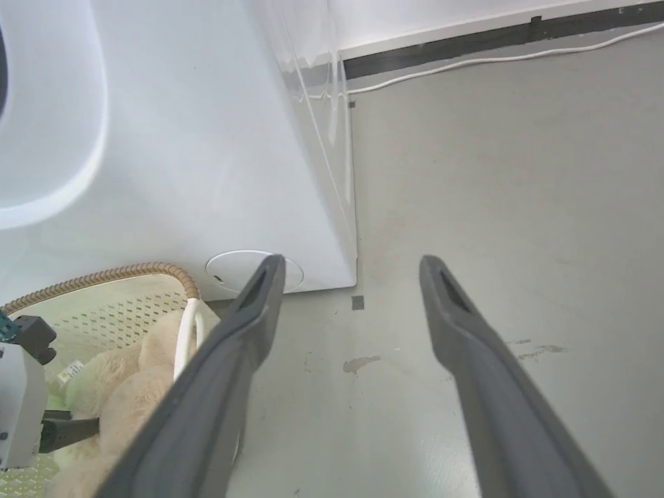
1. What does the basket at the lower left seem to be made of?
It seems to be made of cream-coloured plastic, with a brown braided-looking rim.
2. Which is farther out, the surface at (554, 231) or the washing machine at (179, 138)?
the surface at (554, 231)
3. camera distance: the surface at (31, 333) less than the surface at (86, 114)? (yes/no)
no
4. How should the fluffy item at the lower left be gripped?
Gently, since it is soft and squashable.
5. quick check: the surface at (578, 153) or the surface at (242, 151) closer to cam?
the surface at (242, 151)
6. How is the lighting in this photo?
Bright, with a pale glare on the floor.
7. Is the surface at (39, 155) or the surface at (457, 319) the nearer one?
the surface at (457, 319)
